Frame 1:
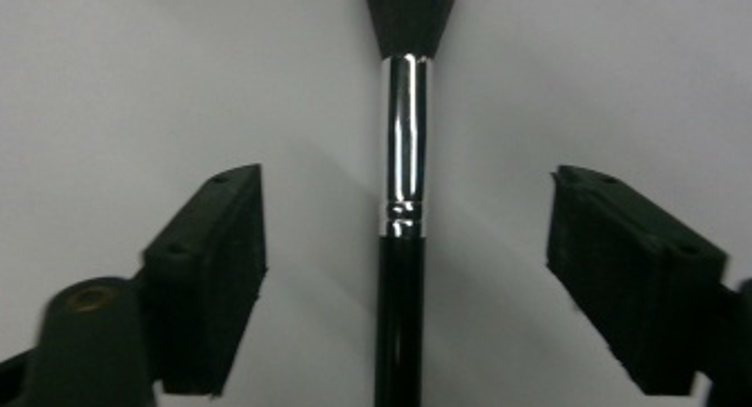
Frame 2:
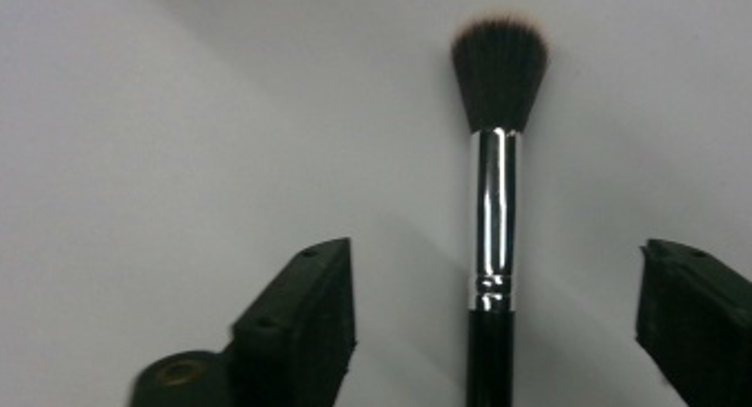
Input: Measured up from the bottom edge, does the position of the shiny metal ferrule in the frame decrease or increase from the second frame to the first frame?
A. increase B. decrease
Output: A
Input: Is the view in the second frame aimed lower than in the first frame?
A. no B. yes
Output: A
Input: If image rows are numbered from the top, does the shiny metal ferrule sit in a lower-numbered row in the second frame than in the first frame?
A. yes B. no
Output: B
